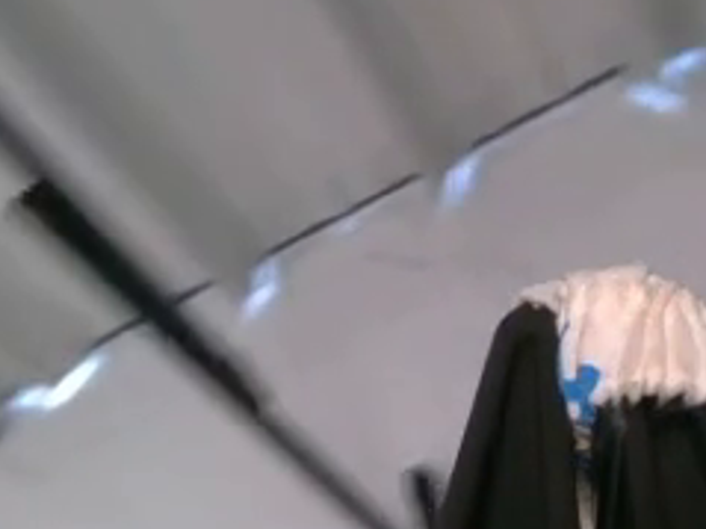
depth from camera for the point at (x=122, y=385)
1.69 m

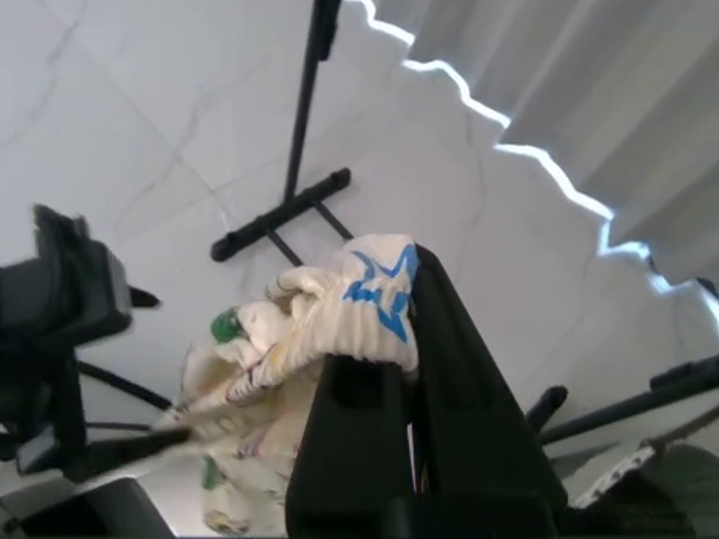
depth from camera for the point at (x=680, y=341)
1.27 m

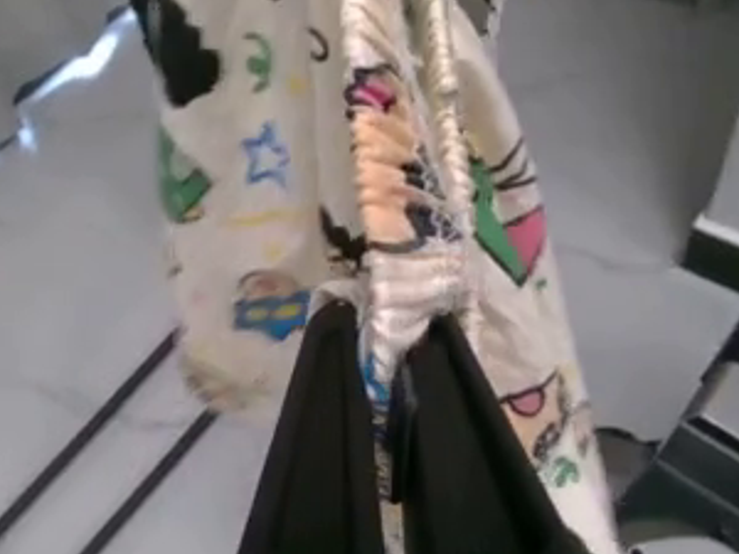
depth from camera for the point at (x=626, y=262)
1.24 m

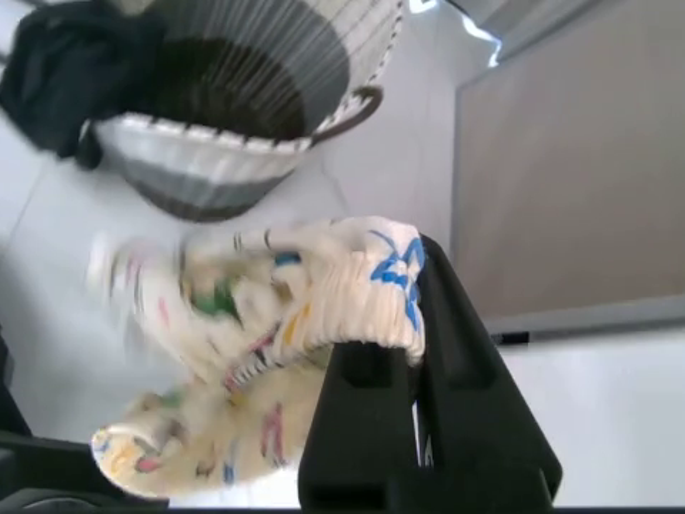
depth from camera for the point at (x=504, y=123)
1.29 m

